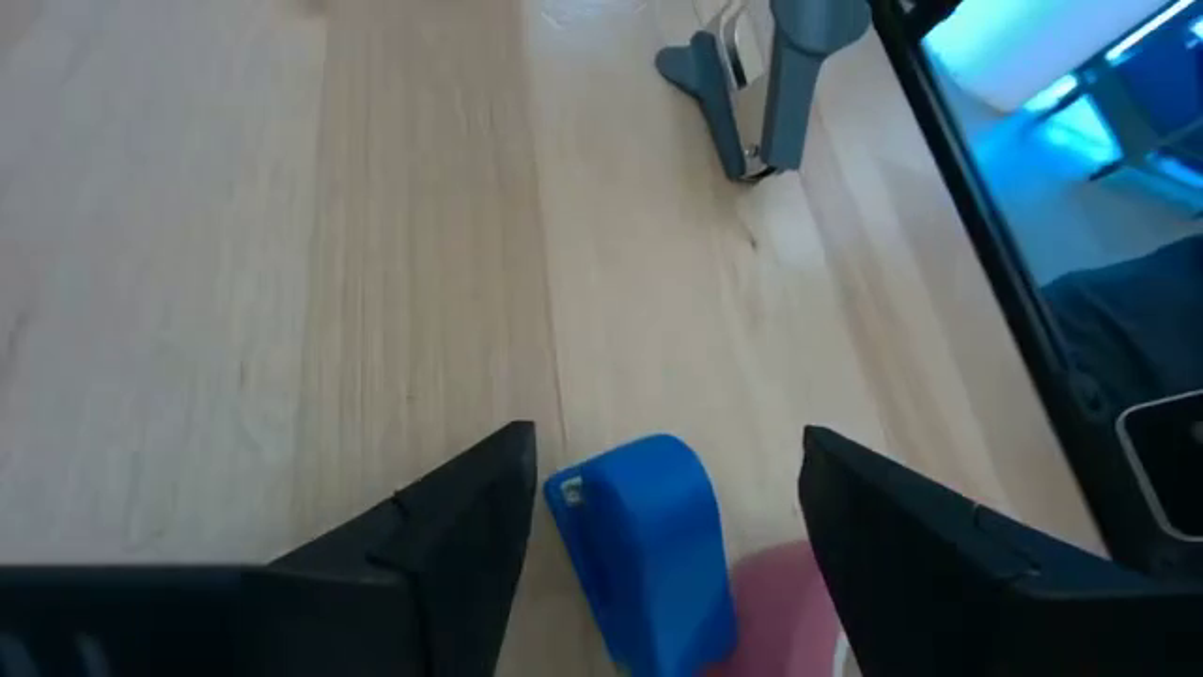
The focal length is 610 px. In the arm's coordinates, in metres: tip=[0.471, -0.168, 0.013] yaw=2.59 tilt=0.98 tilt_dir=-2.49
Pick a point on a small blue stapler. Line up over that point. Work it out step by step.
Small blue stapler: pixel (647, 536)
Where the gripper would land: (627, 472)
Error right in the picture ~ -0.011 m (measured in the arm's xy plane; from this camera angle, the point appears right of the landing spot)
Error up in the picture ~ -0.018 m
Picture right, in the arm's axes = (cos(yaw), sin(yaw)) = (cos(2.59), sin(2.59)) = (-0.852, 0.524)
Picture up, in the arm's axes = (-sin(yaw), cos(yaw)) = (-0.524, -0.852)
Move = error right * picture right + error up * picture up = -0.011 * (-0.852, 0.524) + (-0.018) * (-0.524, -0.852) = (0.019, 0.010) m
Target = tip + move = (0.471, -0.168) + (0.019, 0.010) = (0.490, -0.158) m
Distance to move = sqrt(0.019**2 + 0.010**2) = 0.021 m
Lined up to begin with (within 0.02 m)? 0.021 >= 0.02, so no
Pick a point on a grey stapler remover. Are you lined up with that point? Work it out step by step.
Grey stapler remover: pixel (790, 104)
Where the gripper would land: (627, 472)
Error right in the picture ~ 0.035 m
Error up in the picture ~ 0.098 m
Picture right, in the arm's axes = (cos(yaw), sin(yaw)) = (cos(2.59), sin(2.59)) = (-0.852, 0.524)
Picture up, in the arm's axes = (-sin(yaw), cos(yaw)) = (-0.524, -0.852)
Move = error right * picture right + error up * picture up = 0.035 * (-0.852, 0.524) + 0.098 * (-0.524, -0.852) = (-0.081, -0.065) m
Target = tip + move = (0.471, -0.168) + (-0.081, -0.065) = (0.390, -0.233) m
Distance to move = sqrt((-0.081)**2 + (-0.065)**2) = 0.104 m
Lined up (within 0.02 m)? 0.104 >= 0.02, so no
